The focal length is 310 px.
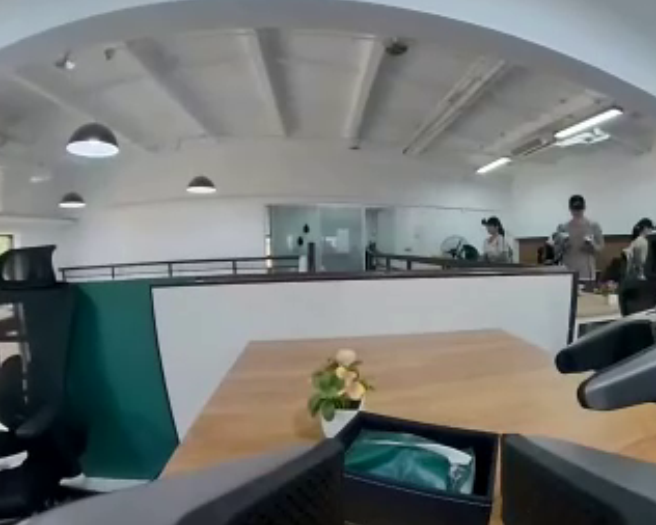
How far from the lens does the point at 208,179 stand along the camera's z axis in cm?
591.9

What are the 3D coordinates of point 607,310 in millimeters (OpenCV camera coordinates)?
(1622, 274, 1354)

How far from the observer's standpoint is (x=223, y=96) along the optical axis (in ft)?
15.908

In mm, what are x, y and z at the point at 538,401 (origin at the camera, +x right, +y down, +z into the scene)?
(439, 305, 530)

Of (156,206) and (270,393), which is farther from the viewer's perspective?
(156,206)

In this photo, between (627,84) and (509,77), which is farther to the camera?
(509,77)

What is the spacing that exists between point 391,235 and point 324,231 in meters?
1.276

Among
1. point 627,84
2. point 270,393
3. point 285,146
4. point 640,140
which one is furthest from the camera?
point 285,146

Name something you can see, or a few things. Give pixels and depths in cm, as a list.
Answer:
- box (416, 496): 26.1 cm

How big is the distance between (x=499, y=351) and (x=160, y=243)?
21.434 ft

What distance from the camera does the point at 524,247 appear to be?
5.276 m

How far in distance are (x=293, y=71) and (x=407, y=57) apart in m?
1.678

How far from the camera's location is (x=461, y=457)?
0.965 feet

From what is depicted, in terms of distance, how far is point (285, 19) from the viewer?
1311mm

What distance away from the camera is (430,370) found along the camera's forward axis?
0.786 m

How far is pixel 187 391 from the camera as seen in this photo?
118.0cm

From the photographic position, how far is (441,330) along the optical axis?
118.0 centimetres

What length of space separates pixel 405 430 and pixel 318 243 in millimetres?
5785
